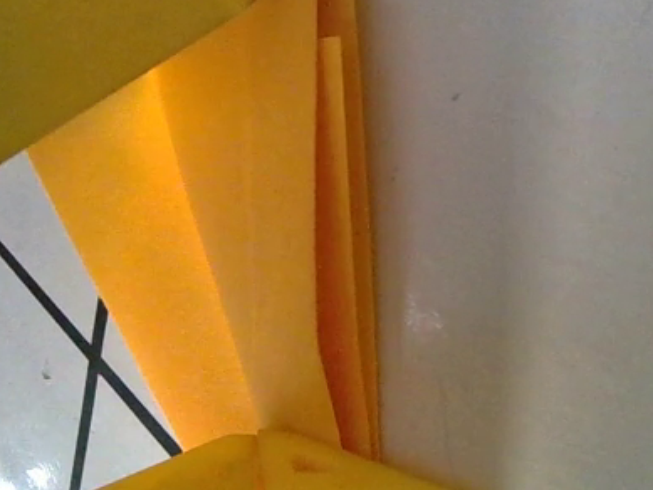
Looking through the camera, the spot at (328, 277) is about 3 inches away.
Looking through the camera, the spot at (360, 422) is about 3 inches away.
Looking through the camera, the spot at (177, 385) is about 4 inches away.
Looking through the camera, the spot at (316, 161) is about 3 inches away.
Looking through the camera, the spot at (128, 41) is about 2 inches away.
